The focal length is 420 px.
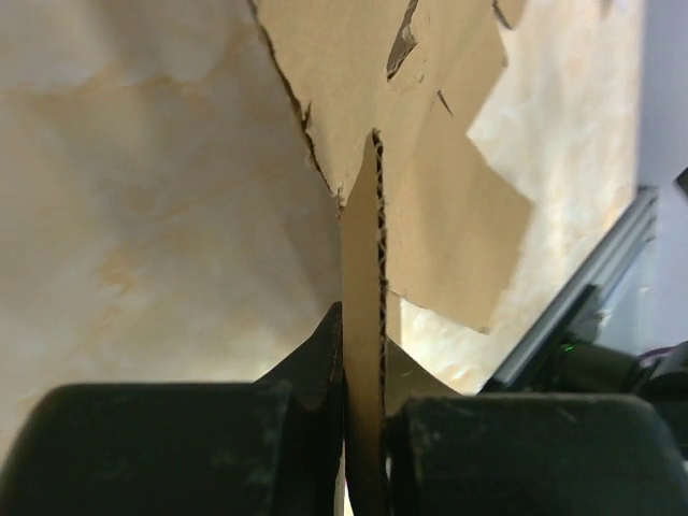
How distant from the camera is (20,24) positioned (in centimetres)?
10.6

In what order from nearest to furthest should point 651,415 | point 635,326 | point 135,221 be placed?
point 651,415 → point 135,221 → point 635,326

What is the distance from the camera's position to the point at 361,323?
3.04 inches

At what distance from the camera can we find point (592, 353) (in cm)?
36.0

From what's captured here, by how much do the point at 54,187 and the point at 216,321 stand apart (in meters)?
0.068

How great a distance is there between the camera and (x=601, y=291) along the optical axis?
450 millimetres

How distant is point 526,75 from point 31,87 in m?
0.272

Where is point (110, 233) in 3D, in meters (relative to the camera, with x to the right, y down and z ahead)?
(-0.073, -0.008, 0.128)

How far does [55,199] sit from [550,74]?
0.314 meters

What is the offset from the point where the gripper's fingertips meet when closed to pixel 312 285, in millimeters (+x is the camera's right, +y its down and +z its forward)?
(-17, -7, 36)

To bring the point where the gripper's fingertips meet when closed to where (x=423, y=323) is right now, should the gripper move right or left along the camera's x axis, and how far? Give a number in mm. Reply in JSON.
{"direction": "right", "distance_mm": 42}

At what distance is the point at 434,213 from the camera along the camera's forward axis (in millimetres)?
235

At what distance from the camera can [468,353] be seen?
0.292 meters

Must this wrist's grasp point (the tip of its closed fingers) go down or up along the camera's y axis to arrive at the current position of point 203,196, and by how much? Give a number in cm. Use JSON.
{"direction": "up", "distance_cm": 4.1}

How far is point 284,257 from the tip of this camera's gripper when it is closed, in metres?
0.041

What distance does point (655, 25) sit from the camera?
0.427 meters

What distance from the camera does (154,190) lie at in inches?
5.28

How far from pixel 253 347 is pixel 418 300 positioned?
0.346ft

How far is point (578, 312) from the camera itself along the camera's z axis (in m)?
0.399

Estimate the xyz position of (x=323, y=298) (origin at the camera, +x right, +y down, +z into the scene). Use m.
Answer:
(-0.012, 0.018, 0.192)

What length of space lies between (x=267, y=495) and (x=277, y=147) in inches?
5.70

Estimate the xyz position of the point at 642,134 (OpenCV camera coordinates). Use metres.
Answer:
(0.361, -0.152, 0.511)

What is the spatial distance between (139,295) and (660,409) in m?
0.345

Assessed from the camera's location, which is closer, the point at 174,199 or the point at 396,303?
the point at 174,199

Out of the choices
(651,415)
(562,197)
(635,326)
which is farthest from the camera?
(635,326)

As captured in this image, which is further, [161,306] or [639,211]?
[639,211]
